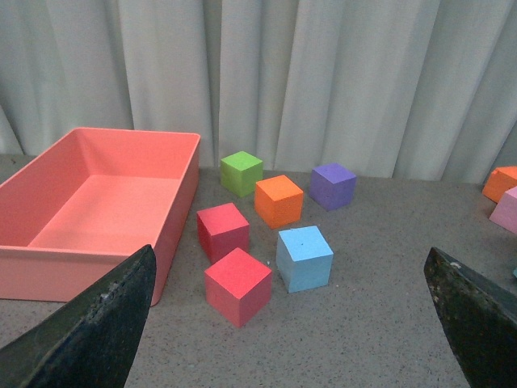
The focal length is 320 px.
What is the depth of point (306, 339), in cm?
38.2
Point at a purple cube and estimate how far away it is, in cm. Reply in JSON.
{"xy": [333, 183], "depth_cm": 57.2}
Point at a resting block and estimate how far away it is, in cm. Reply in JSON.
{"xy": [241, 169], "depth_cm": 59.9}
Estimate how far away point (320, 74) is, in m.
0.600
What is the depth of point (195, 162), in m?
0.585
